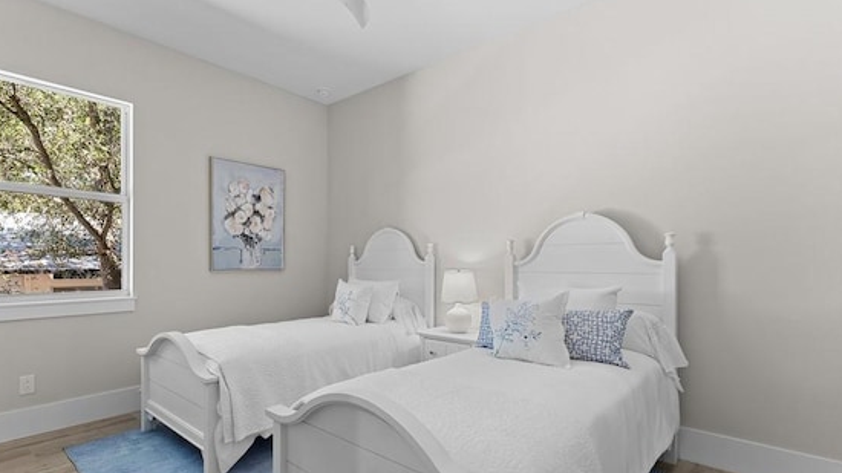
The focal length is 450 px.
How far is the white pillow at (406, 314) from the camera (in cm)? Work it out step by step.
Opposite edges: (393, 305), (426, 328)
Physical size ~ 33.1 cm
Size in the image = sqrt((426 - 393)**2 + (328 - 305)**2) = 40 px
Depth = focal length * physical size / size in the image = 450 * 33.1 / 40 = 372.4 cm
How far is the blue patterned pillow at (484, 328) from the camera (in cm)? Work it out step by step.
Opposite edges: (484, 301), (484, 348)
Physical size ~ 27.3 cm
Size in the image = 348 - 301 = 47 px
Depth = focal length * physical size / size in the image = 450 * 27.3 / 47 = 261.4 cm
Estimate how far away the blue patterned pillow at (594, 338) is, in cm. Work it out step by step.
Opposite edges: (563, 319), (630, 319)
Physical size ~ 33.2 cm
Size in the image = 630 - 563 = 67 px
Depth = focal length * physical size / size in the image = 450 * 33.2 / 67 = 223.0 cm
